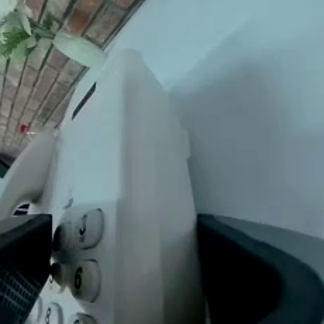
Input: Camera distance of the surface at 298,196?
Output: 88 mm.
Input: The surface at 10,114 nearer to the lens than the surface at 296,147?
Output: No.
Input: Estimate the distance from the camera to the surface at 317,121.
Output: 87 mm.
Input: How far off is the surface at 269,149 from whoever took this picture?
Output: 104 mm.
Input: depth from camera for the surface at 149,172
Output: 80 mm.
Input: What distance is the surface at 259,166 from the camera at?
Output: 106 mm.
